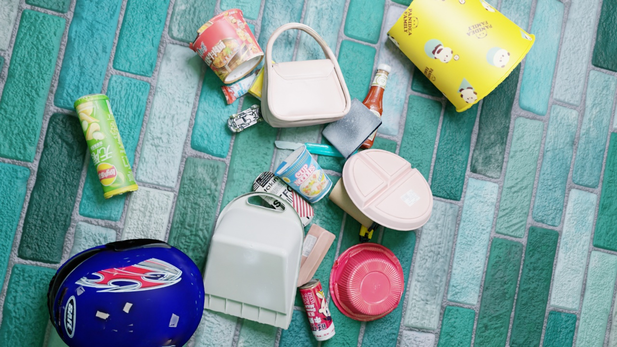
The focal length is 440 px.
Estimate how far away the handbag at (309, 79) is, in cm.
98.7
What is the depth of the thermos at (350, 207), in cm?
103.6
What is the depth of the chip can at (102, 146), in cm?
94.5
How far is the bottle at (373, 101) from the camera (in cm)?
106.5
